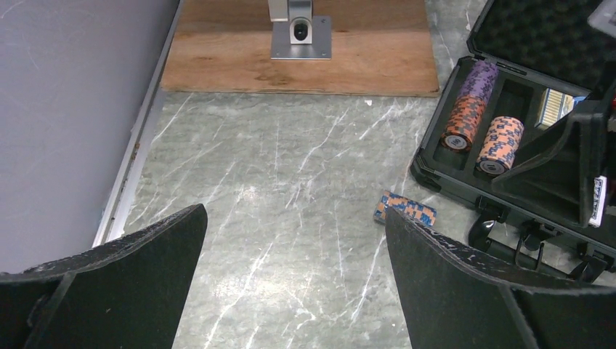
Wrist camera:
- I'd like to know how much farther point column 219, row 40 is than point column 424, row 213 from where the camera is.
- 15.3 cm.
